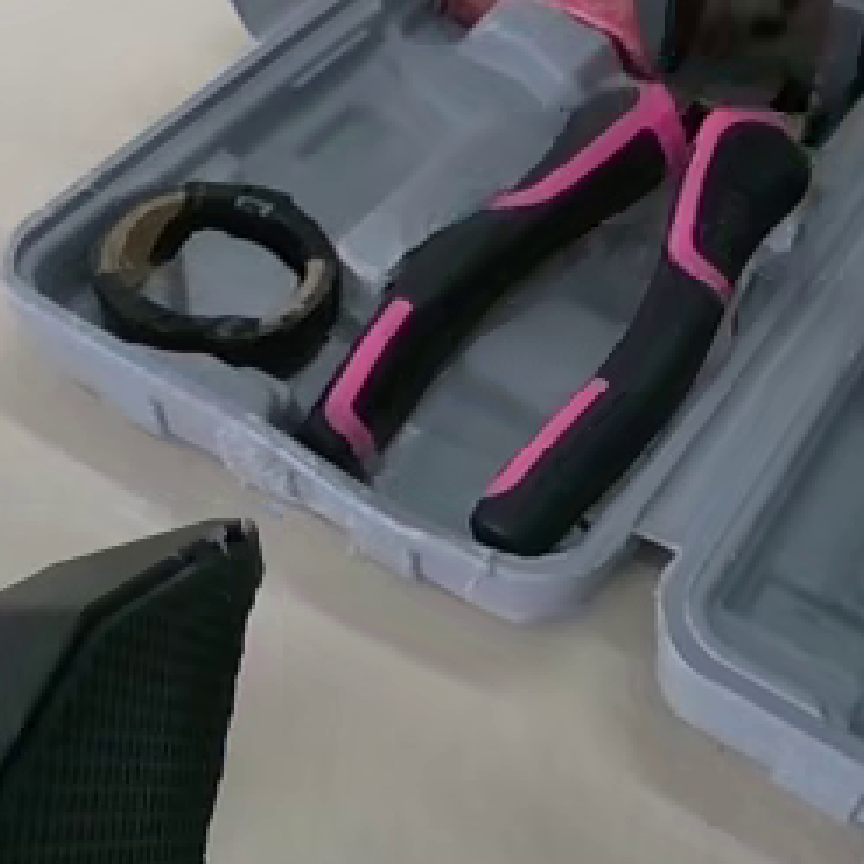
Operator: Tell me the width of the tape roll seen at (134, 278) in the real world. Use centimeters.
Robot: 4.3
